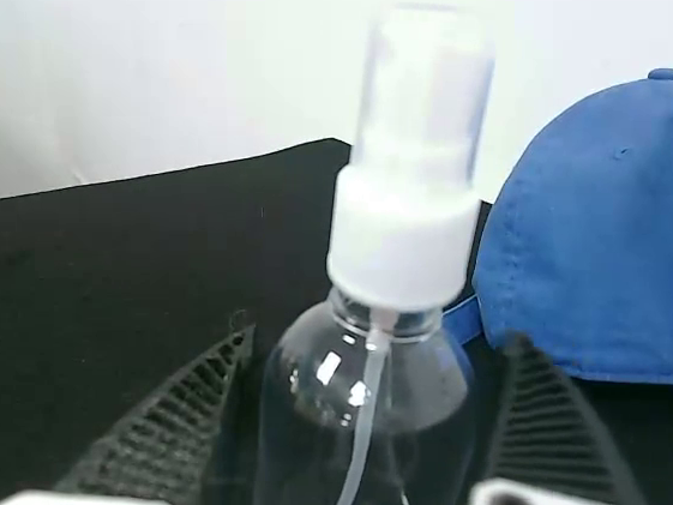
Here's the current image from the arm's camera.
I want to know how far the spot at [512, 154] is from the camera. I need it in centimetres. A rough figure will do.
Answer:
44
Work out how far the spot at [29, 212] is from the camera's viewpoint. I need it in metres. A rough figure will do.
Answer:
0.32
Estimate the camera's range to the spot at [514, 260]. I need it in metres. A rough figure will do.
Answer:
0.24
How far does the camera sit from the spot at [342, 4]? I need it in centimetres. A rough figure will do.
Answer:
48
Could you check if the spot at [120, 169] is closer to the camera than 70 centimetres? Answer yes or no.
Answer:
no
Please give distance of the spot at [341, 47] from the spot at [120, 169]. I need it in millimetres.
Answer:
552
